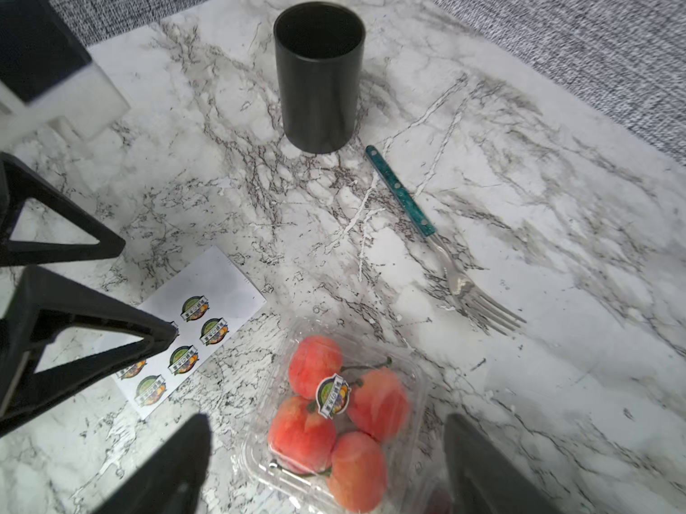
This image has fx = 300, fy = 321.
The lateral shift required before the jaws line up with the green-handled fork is 3 in right.
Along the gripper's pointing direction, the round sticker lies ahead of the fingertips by 3 in.
